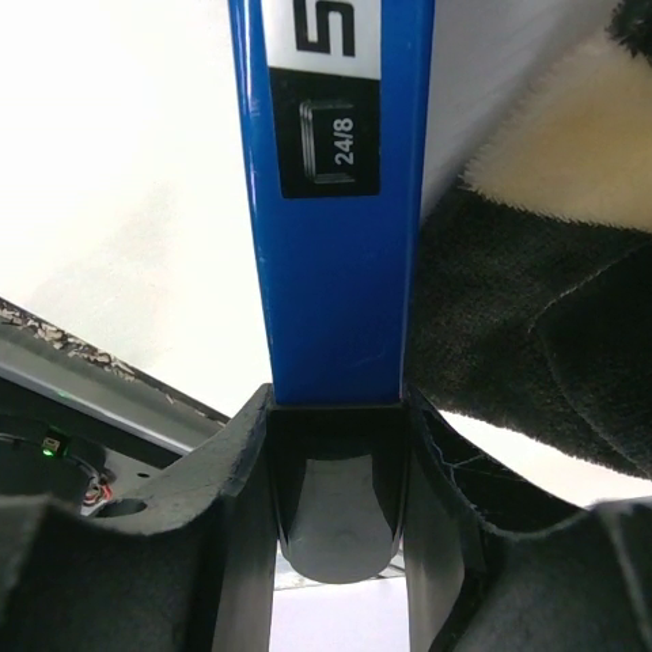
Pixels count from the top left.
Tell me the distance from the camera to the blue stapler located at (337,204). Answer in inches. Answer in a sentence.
Relative to the camera, the blue stapler located at (337,204) sits at a depth of 3.6 inches.
